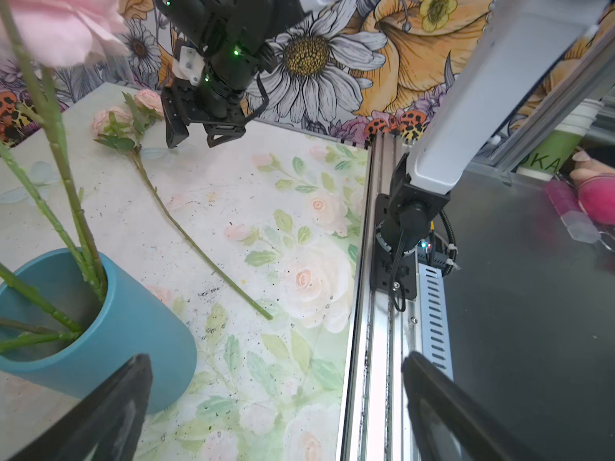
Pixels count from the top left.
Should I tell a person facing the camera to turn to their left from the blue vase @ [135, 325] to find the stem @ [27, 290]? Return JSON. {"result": "no"}
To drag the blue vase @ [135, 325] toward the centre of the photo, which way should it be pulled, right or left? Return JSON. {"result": "right"}
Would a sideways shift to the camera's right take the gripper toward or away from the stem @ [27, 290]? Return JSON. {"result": "away from"}
